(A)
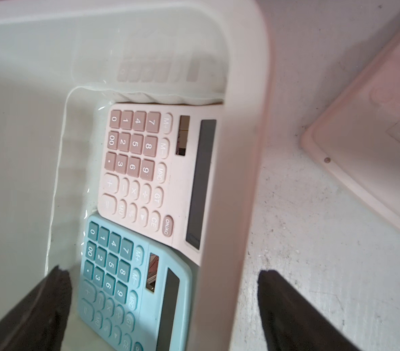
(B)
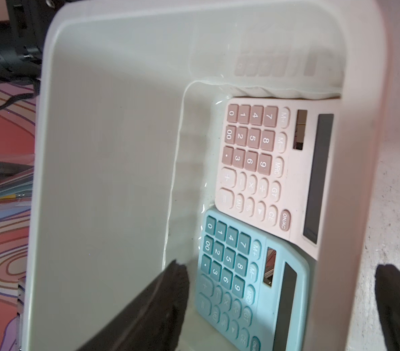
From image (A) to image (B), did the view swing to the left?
yes
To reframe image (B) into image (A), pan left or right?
right
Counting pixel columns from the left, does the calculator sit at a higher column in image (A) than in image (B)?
no
